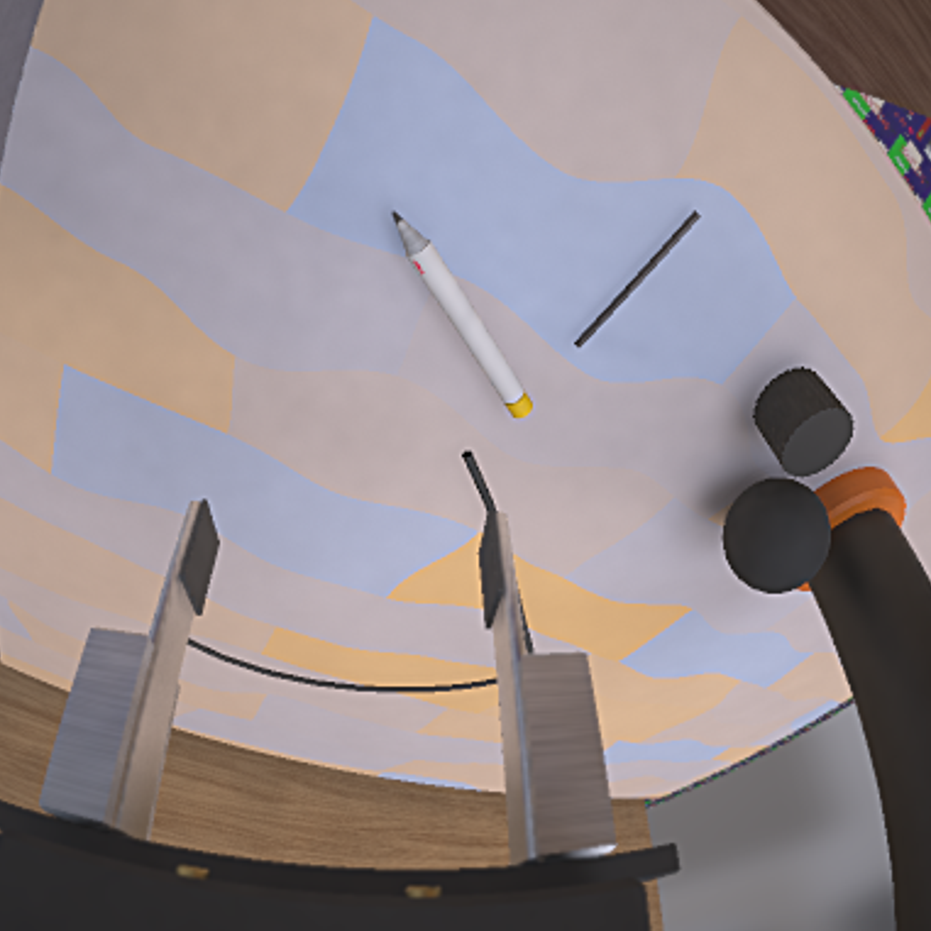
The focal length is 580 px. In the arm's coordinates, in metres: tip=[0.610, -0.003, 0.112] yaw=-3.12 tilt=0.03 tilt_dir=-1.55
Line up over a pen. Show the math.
Pen: at (463, 318)
Going straight down, the gripper lands at: (365, 343)
Gap right in the picture ≈ 0.033 m
Gap up in the picture ≈ 0.016 m
Picture right, in the arm's axes = (cos(yaw), sin(yaw)) = (cos(-3.12), sin(-3.12)) = (-1.000, -0.022)
Picture up, in the arm's axes = (-sin(yaw), cos(yaw)) = (0.022, -1.000)
Move = gap right × picture right + gap up × picture up = 0.033 × (-1.000, -0.022) + 0.016 × (0.022, -1.000) = (-0.033, -0.017) m
Goal = tip + move = (0.610, -0.003) + (-0.033, -0.017) = (0.577, -0.020) m
Distance to move = √((-0.033)² + (-0.017)²) = 0.037 m
Already lined up (within 0.02 m)? 0.037 ≥ 0.02, so no
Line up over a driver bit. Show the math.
Driver bit: at (638, 279)
Going straight down, the gripper lands at: (365, 343)
Gap right in the picture ≈ 0.096 m
Gap up in the picture ≈ 0.033 m
Picture right, in the arm's axes = (cos(yaw), sin(yaw)) = (cos(-3.12), sin(-3.12)) = (-1.000, -0.022)
Picture up, in the arm's axes = (-sin(yaw), cos(yaw)) = (0.022, -1.000)
Move = gap right × picture right + gap up × picture up = 0.096 × (-1.000, -0.022) + 0.033 × (0.022, -1.000) = (-0.095, -0.035) m
Goal = tip + move = (0.610, -0.003) + (-0.095, -0.035) = (0.515, -0.038) m
Distance to move = √((-0.095)² + (-0.035)²) = 0.101 m
Already lined up (within 0.02 m)? 0.101 ≥ 0.02, so no
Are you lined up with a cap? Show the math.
Cap: at (802, 421)
Going straight down, the gripper lands at: (365, 343)
Gap right in the picture ≈ 0.175 m
Gap up in the picture ≈ -0.007 m
Picture right, in the arm's axes = (cos(yaw), sin(yaw)) = (cos(-3.12), sin(-3.12)) = (-1.000, -0.022)
Picture up, in the arm's axes = (-sin(yaw), cos(yaw)) = (0.022, -1.000)
Move = gap right × picture right + gap up × picture up = 0.175 × (-1.000, -0.022) + (-0.007) × (0.022, -1.000) = (-0.175, 0.003) m
Goal = tip + move = (0.610, -0.003) + (-0.175, 0.003) = (0.435, 0.000) m
Distance to move = √((-0.175)² + 0.003²) = 0.175 m
Lined up (within 0.02 m)? 0.175 ≥ 0.02, so no
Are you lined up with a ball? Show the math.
Ball: at (775, 536)
Going straight down, the gripper lands at: (365, 343)
Gap right in the picture ≈ 0.182 m
Gap up in the picture ≈ -0.060 m
Picture right, in the arm's axes = (cos(yaw), sin(yaw)) = (cos(-3.12), sin(-3.12)) = (-1.000, -0.022)
Picture up, in the arm's axes = (-sin(yaw), cos(yaw)) = (0.022, -1.000)
Move = gap right × picture right + gap up × picture up = 0.182 × (-1.000, -0.022) + (-0.060) × (0.022, -1.000) = (-0.183, 0.056) m
Goal = tip + move = (0.610, -0.003) + (-0.183, 0.056) = (0.427, 0.053) m
Distance to move = √((-0.183)² + 0.056²) = 0.191 m
Lined up (within 0.02 m)? 0.191 ≥ 0.02, so no
